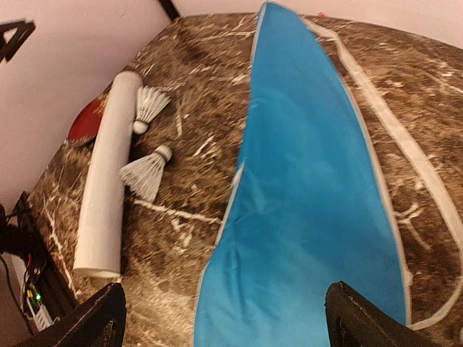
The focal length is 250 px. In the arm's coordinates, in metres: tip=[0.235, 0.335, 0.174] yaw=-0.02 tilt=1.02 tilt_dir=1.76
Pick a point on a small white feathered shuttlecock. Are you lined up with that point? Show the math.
Small white feathered shuttlecock: at (142, 175)
Spot straight below the gripper: (277, 302)
Error right in the picture: about -0.160 m
Error up in the picture: about 0.159 m
Picture right, in the arm's axes = (cos(yaw), sin(yaw)) = (cos(-0.02), sin(-0.02)) = (1.000, -0.020)
Picture up, in the arm's axes = (-sin(yaw), cos(yaw)) = (0.020, 1.000)
Move = error right * picture right + error up * picture up = -0.160 * (1.000, -0.020) + 0.159 * (0.020, 1.000) = (-0.157, 0.162) m
New position = tip + move = (0.235, 0.335) + (-0.157, 0.162) = (0.078, 0.497) m
Length of the move = sqrt((-0.157)^2 + 0.162^2) = 0.226 m
Lined up (within 0.02 m)? 0.226 >= 0.02, so no
